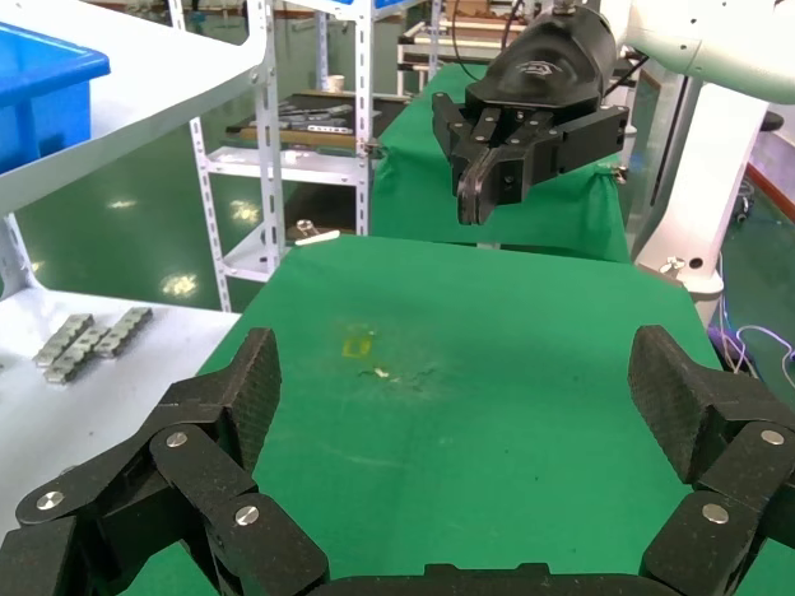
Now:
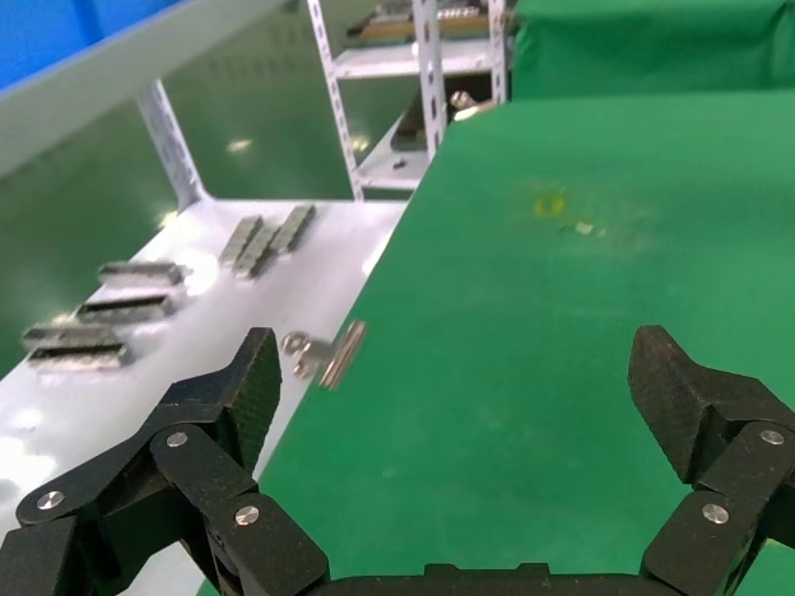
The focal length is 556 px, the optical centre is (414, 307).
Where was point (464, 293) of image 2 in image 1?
hidden
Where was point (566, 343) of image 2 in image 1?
[336, 491]
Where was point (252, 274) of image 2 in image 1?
[67, 379]
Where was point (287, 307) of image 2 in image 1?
[96, 418]
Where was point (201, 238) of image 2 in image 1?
[19, 333]
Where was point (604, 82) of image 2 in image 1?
[453, 213]
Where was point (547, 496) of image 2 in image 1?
out of view
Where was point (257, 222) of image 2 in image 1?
[86, 321]
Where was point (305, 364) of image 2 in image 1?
hidden
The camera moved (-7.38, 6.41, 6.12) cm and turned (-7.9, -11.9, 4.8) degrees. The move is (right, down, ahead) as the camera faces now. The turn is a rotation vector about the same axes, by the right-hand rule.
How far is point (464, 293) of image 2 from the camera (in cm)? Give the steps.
Match in image 1: hidden, so can't triangulate
Estimated depth ≈ 49.8 cm
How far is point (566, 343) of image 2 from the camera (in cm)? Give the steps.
Match in image 1: (336, 491)
Lens distortion: small
Without the rotation = (336, 491) rotated by (7.9, 11.9, -4.8) degrees = (465, 409)
Shift in x = 465 − 566 = -101 px
Pixels from centre = 465 − 414 = 51 px
Depth = (focal length × move right − pixels from centre × move ahead) ÷ shift = (556 × (-7.38) − 51 × 6.12) ÷ (-101) = (-4103.28 − 312.12) ÷ (-101) = -4415.4 ÷ (-101) = 43.7 cm
